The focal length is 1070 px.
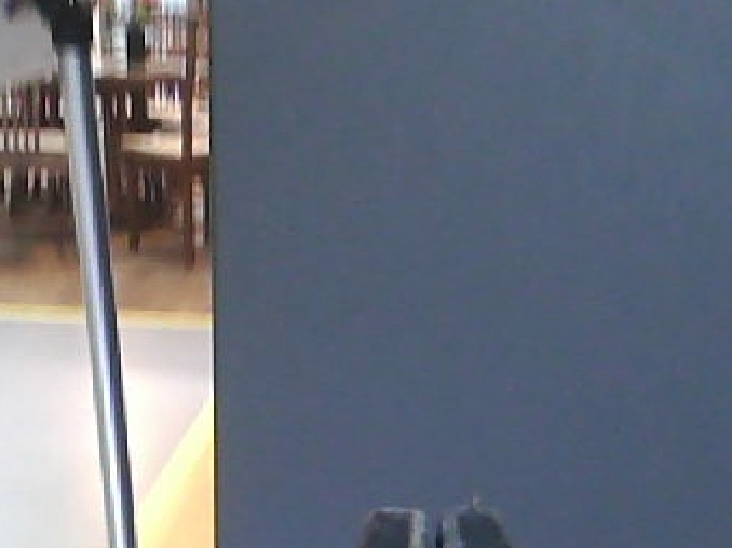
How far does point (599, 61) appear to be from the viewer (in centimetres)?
50.5

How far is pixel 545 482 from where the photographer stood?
0.56 m

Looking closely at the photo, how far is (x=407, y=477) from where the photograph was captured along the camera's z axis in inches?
22.00

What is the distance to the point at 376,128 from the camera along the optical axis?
0.52 meters

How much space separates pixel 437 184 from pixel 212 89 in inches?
4.58

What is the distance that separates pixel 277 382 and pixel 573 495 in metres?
0.17

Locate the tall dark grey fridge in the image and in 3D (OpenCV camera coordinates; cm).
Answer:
[612,270], at (12.5, -0.2, 53.0)

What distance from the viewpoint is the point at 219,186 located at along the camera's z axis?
1.739 feet

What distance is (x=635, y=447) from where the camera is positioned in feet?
1.81

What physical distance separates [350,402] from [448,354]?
5.6 centimetres

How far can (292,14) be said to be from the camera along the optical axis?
50.7cm

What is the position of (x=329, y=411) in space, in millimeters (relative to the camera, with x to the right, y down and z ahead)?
(-18, 71, 553)

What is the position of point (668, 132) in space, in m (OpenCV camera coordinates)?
(0.147, -0.069, 0.512)

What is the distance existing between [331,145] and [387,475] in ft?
0.57

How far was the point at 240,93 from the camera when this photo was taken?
51.6cm
